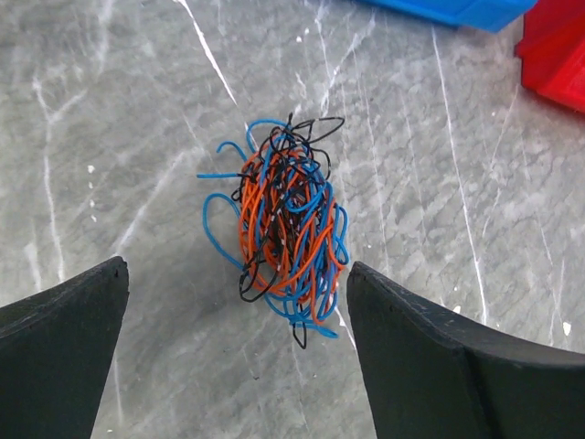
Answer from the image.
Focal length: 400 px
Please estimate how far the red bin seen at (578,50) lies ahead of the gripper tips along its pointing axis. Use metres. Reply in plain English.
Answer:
Looking down the gripper's axis, the fingertips are behind the red bin seen at (578,50) by 0.206 m.
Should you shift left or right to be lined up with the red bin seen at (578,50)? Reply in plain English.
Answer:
Relative to the end effector, the red bin seen at (578,50) falls on the right.
